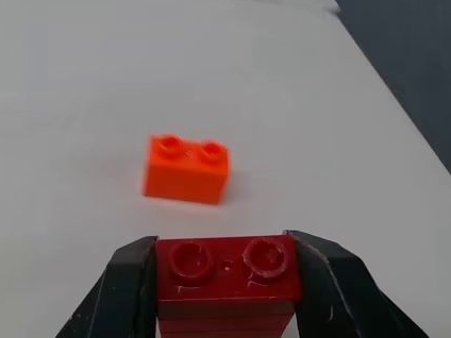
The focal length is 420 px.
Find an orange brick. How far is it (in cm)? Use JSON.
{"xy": [186, 167], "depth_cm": 15.9}
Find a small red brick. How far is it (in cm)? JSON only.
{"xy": [227, 283], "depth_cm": 8.7}
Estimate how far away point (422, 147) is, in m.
0.240
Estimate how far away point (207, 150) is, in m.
0.166
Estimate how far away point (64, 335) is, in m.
0.066
